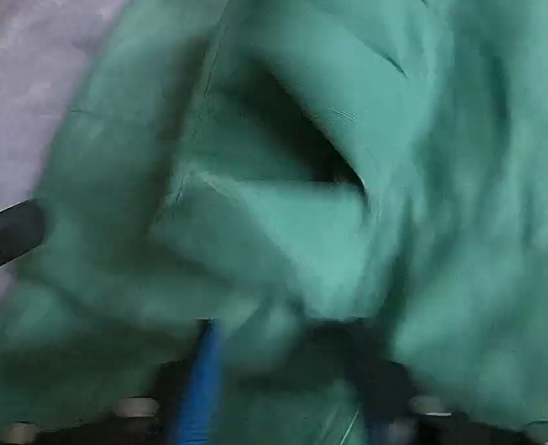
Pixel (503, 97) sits 5.0 inches from the camera.
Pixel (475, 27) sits 5.5 inches from the camera.
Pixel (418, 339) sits 4.6 inches from the camera.
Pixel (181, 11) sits 8.6 inches from the camera.
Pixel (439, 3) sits 5.8 inches from the camera.
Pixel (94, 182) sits 7.6 inches from the camera.
